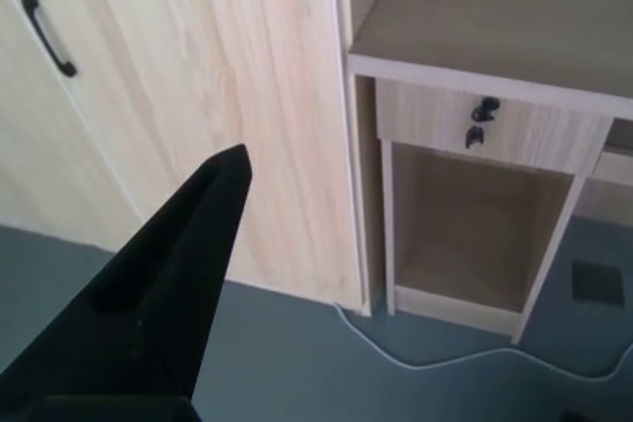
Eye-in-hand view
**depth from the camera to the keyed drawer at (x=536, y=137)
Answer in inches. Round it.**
about 25 in

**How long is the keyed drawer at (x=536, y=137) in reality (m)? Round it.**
about 0.26 m

